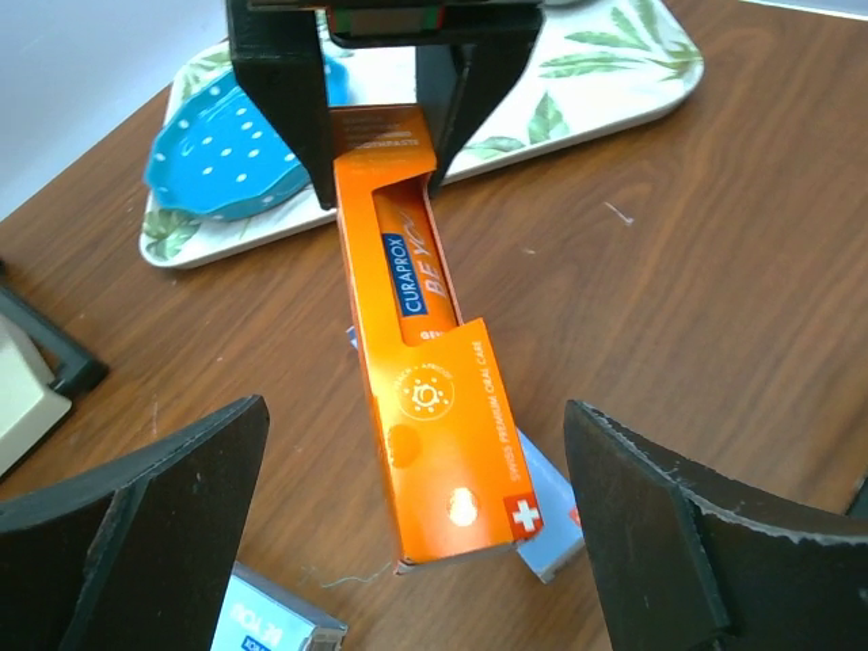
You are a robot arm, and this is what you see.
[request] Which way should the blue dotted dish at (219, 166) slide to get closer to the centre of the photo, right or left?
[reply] Right.
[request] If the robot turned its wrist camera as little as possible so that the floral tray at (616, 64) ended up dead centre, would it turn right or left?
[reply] Right.
